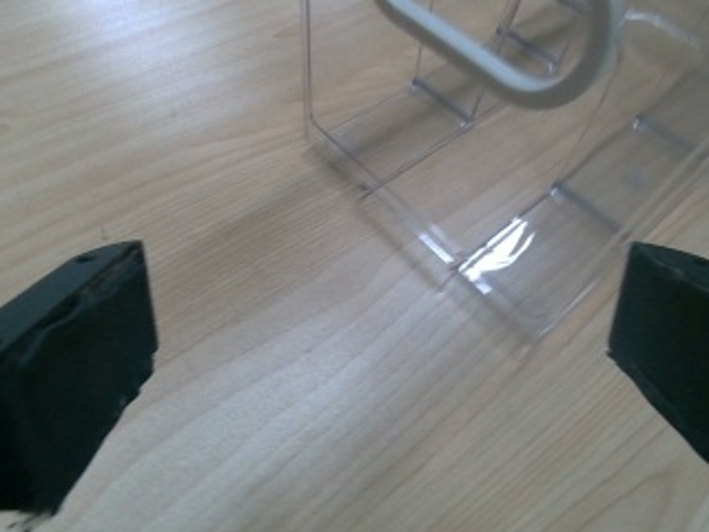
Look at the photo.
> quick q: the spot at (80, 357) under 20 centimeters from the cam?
yes
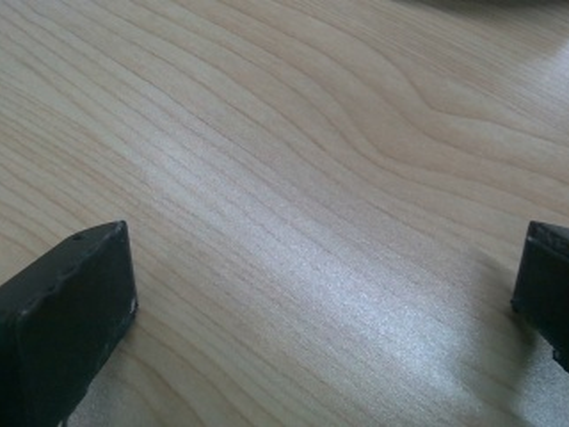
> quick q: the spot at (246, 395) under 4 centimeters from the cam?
no
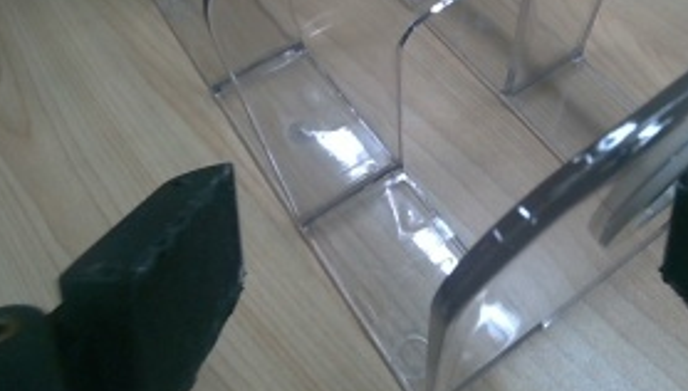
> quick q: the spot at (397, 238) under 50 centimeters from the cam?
yes
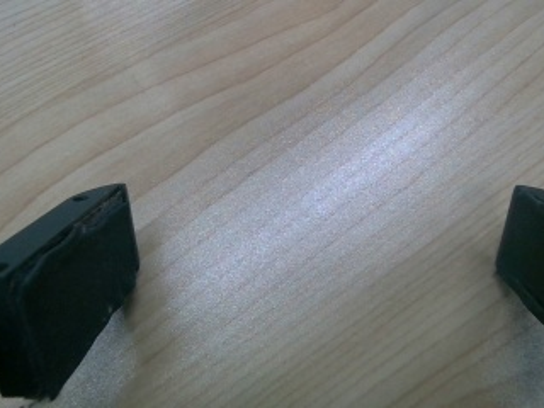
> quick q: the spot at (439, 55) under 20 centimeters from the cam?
yes
